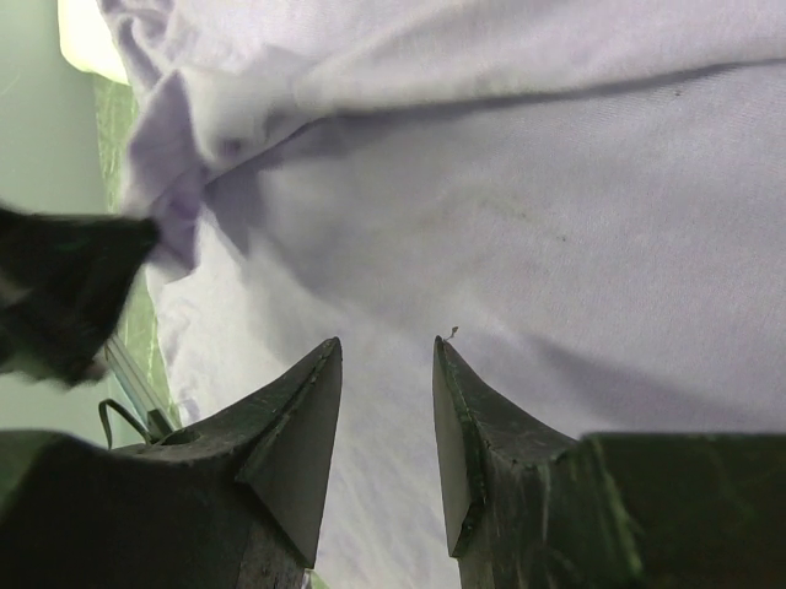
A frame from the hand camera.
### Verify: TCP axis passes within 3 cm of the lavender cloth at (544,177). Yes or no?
No.

